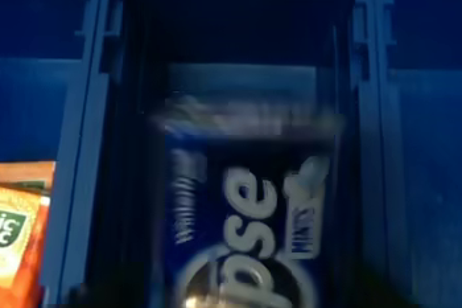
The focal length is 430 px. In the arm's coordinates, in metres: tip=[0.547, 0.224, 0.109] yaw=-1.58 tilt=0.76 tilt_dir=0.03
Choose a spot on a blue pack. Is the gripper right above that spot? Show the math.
Blue pack: pixel (243, 238)
Going straight down, the gripper lands at: (248, 255)
Error right in the picture ≈ 0.000 m
Error up in the picture ≈ 0.004 m
Picture right, in the arm's axes = (cos(yaw), sin(yaw)) = (cos(-1.58), sin(-1.58)) = (-0.009, -1.000)
Picture up, in the arm's axes = (-sin(yaw), cos(yaw)) = (1.000, -0.009)
Move = error right * picture right + error up * picture up = 0.000 * (-0.009, -1.000) + 0.004 * (1.000, -0.009) = (0.004, 0.000) m
Goal = tip + move = (0.547, 0.224) + (0.004, 0.000) = (0.551, 0.224) m
Distance to move = sqrt(0.004^2 + 0.000^2) = 0.004 m
Lined up (within 0.02 m)? 0.004 < 0.02, so yes
